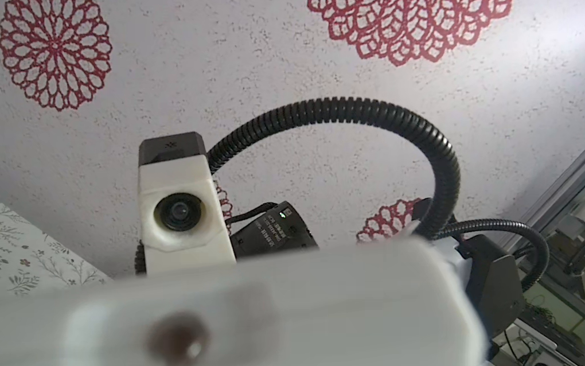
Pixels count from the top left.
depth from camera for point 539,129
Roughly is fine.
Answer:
75 cm
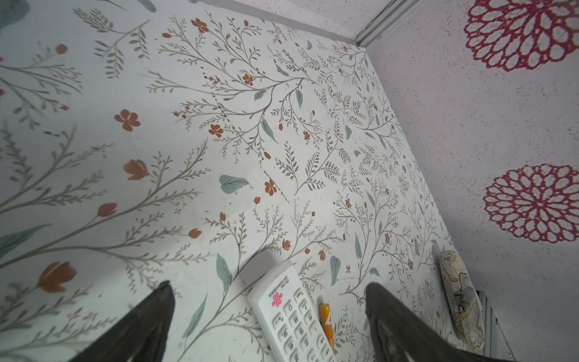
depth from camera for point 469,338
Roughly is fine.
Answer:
37 cm
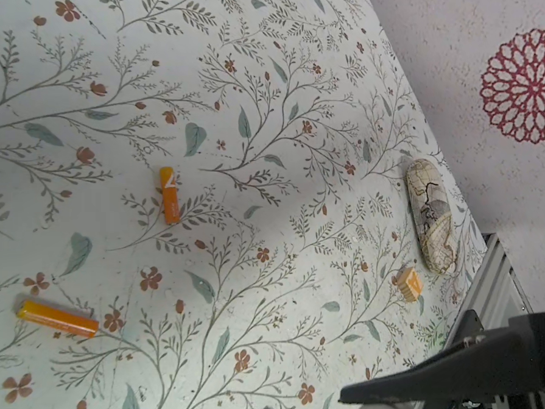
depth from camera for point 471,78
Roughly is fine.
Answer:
66 cm
